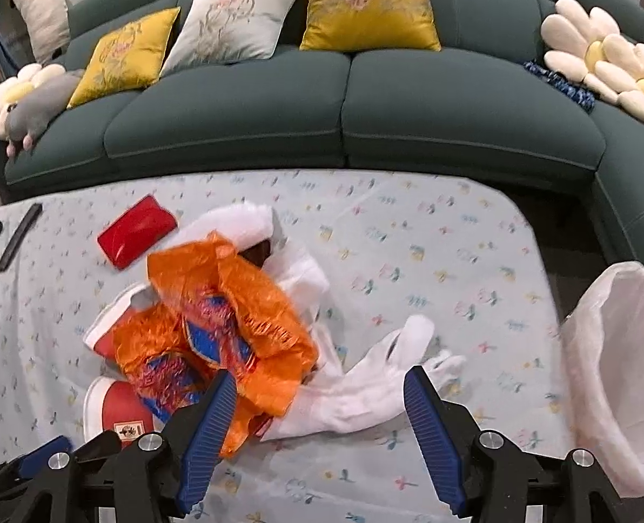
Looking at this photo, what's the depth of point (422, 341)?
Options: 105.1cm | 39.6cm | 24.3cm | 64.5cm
24.3cm
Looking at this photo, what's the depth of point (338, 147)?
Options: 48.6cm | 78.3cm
78.3cm
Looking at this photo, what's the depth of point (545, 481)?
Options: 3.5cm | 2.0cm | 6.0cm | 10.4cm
6.0cm
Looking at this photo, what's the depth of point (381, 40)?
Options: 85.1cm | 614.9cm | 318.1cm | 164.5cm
85.1cm
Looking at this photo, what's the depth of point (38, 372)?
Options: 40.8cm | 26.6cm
26.6cm
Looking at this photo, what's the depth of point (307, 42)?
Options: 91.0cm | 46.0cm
91.0cm
